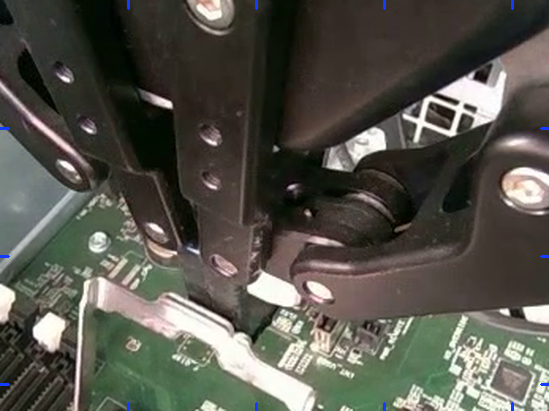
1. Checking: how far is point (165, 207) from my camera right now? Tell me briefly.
From the viewpoint of this photo, point (165, 207) is 11.7 cm away.
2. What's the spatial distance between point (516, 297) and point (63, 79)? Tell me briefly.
The distance from point (516, 297) to point (63, 79) is 7.0 cm.
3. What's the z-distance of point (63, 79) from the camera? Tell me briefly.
Relative to the camera, point (63, 79) sits at a depth of 8.9 cm.
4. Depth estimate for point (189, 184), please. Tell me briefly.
The estimated depth of point (189, 184) from the camera is 9.8 cm.
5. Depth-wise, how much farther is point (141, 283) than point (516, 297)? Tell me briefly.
Along the optical axis, point (141, 283) is offset behind point (516, 297) by 12.8 cm.
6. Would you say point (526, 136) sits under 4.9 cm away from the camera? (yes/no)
no
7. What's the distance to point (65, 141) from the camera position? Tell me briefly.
The camera sees point (65, 141) at a depth of 11.3 cm.
